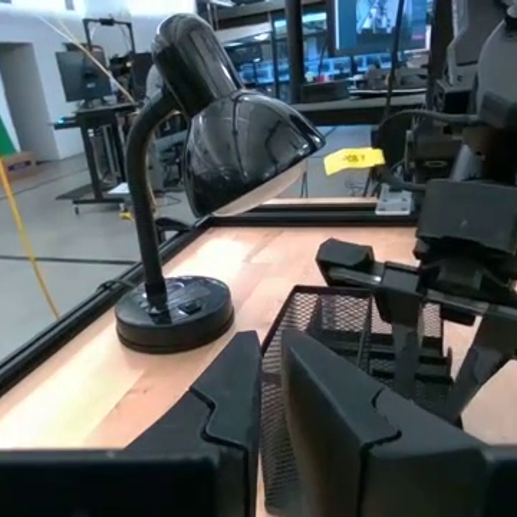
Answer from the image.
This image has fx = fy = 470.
[INFO] forward distance from the gripper tips along the approach axis to the black desk lamp: 25.5 centimetres
